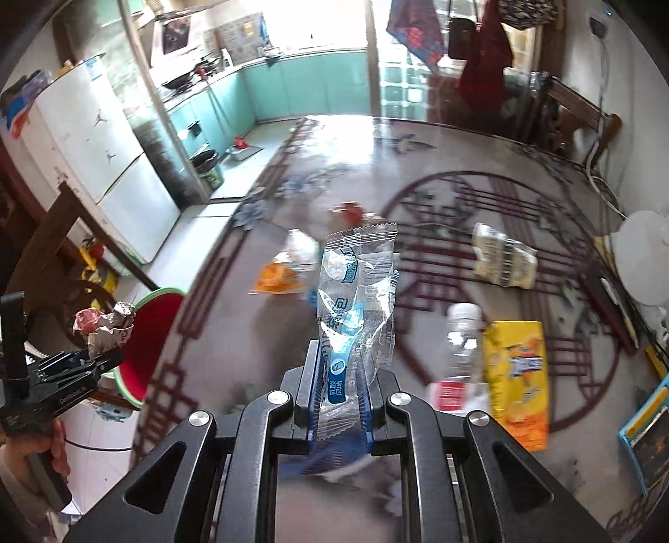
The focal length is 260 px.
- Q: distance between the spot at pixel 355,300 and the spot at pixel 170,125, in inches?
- Somewhere around 68.9 in.
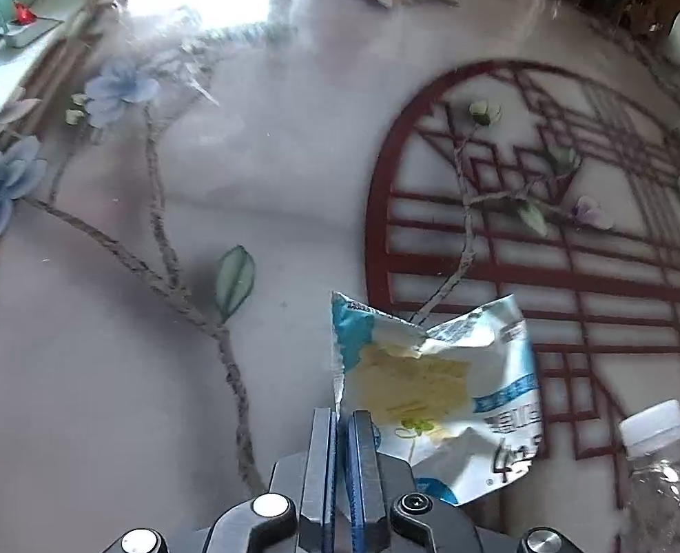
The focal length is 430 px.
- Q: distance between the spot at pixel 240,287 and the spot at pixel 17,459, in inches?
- Somewhere around 4.7 in.
